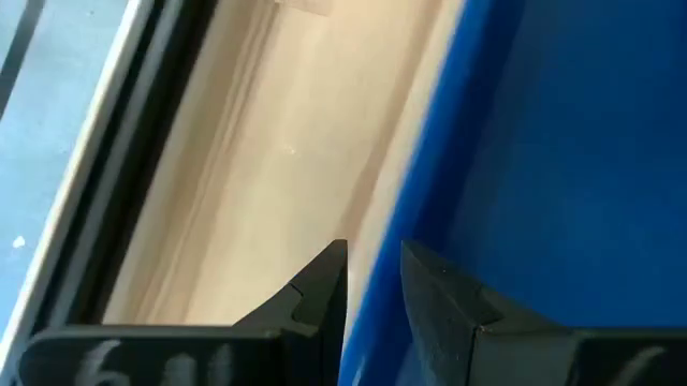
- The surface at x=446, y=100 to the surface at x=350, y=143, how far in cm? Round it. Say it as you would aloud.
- four centimetres
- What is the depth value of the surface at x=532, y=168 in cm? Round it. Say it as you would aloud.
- thirteen centimetres
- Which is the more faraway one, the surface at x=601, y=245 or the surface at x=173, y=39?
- the surface at x=173, y=39
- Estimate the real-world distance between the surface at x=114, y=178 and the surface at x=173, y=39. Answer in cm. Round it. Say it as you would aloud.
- seven centimetres
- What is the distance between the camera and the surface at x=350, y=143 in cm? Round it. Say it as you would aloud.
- fourteen centimetres
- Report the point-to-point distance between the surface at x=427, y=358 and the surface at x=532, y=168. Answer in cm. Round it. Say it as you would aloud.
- eight centimetres
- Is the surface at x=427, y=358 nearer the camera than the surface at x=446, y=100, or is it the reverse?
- the surface at x=427, y=358
